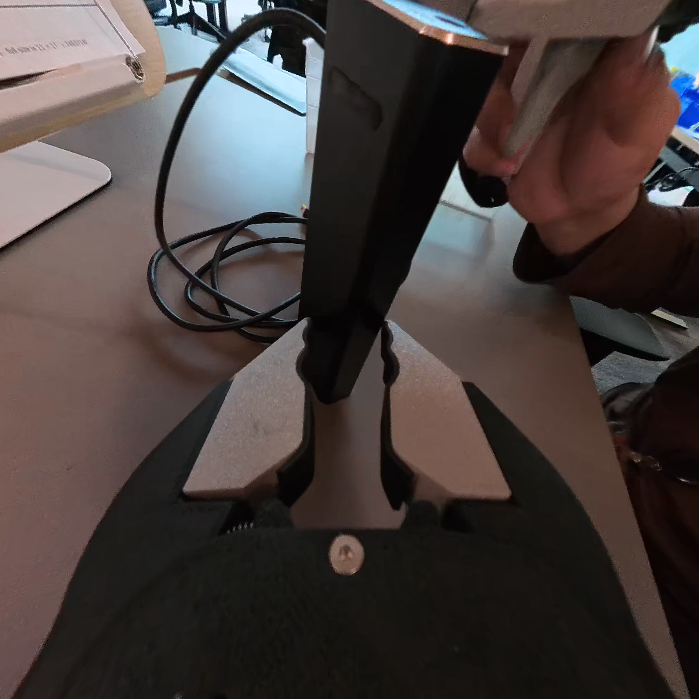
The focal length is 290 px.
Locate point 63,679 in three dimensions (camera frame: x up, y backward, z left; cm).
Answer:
(-4.5, -4.0, 3.9)

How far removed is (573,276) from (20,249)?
17.05 inches

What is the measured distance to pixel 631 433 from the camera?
12.36 inches

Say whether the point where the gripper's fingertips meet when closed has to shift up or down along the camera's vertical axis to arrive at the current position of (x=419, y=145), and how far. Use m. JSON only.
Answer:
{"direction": "up", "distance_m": 0.033}

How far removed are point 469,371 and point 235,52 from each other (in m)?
0.659

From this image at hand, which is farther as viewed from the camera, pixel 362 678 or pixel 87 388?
pixel 87 388

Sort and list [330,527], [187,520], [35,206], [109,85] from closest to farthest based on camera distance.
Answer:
[187,520] < [330,527] < [109,85] < [35,206]

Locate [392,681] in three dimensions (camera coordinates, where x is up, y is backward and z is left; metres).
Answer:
(-0.043, -0.038, -0.006)

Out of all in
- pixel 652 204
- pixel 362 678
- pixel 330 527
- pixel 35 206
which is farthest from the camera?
pixel 652 204

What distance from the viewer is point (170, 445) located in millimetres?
73

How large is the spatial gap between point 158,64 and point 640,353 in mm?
655

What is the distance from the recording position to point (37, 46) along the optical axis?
16.0 cm

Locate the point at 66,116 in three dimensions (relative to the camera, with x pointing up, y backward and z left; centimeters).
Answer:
(13.3, -16.8, 16.1)

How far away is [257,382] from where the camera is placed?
9.3 centimetres

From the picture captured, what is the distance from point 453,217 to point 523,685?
1.355 ft

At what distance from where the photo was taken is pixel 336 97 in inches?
3.04

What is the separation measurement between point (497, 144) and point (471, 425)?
16.3 cm

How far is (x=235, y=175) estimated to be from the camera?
316 mm

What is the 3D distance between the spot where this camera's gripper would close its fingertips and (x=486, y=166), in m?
0.124

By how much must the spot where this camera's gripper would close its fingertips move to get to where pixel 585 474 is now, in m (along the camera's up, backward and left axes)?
(-0.101, -0.049, -0.162)

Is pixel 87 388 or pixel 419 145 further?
pixel 87 388

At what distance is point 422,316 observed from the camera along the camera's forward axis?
0.256 metres

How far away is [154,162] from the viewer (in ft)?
0.973

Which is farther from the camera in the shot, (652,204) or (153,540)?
(652,204)

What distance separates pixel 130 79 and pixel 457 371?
0.983ft

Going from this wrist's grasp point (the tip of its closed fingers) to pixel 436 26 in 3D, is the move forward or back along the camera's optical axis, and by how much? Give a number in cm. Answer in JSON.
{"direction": "back", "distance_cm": 9.7}

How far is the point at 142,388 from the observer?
6.57 inches
